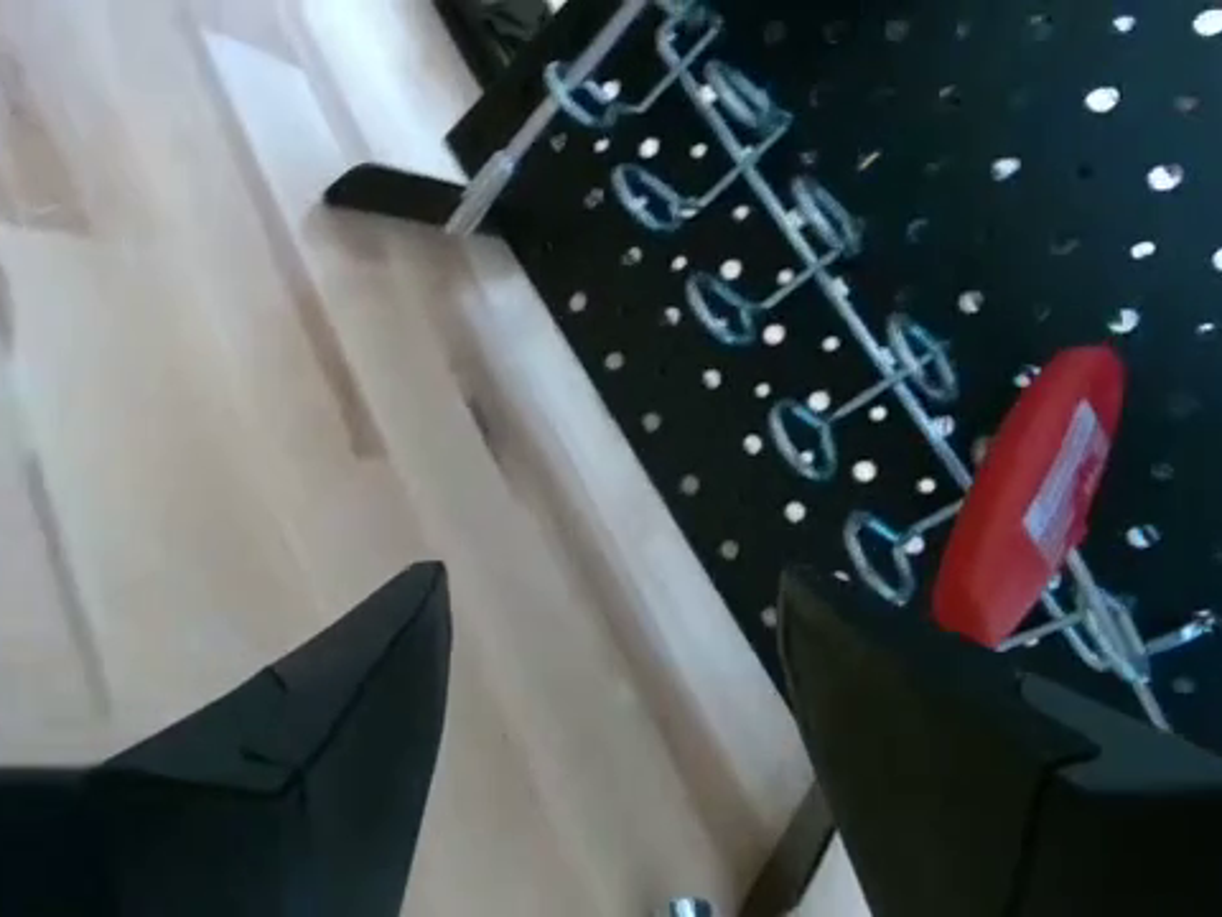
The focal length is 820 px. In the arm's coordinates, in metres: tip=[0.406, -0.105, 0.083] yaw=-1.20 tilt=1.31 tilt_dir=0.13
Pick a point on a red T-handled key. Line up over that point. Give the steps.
Red T-handled key: at (1022, 520)
Where the gripper would land: (282, 825)
Offset right in the image ≈ 0.074 m
Offset up in the image ≈ 0.039 m
Image right, in the arm's axes = (cos(yaw), sin(yaw)) = (cos(-1.20), sin(-1.20)) = (0.362, -0.932)
Image up, in the arm's axes = (-sin(yaw), cos(yaw)) = (0.932, 0.362)
Move = offset right × image right + offset up × image up = 0.074 × (0.362, -0.932) + 0.039 × (0.932, 0.362) = (0.063, -0.055) m
Target = tip + move = (0.406, -0.105) + (0.063, -0.055) = (0.469, -0.160) m
Length of the move = √(0.063² + (-0.055)²) = 0.084 m
Lined up before moving (within 0.02 m)? 0.084 ≥ 0.02, so no
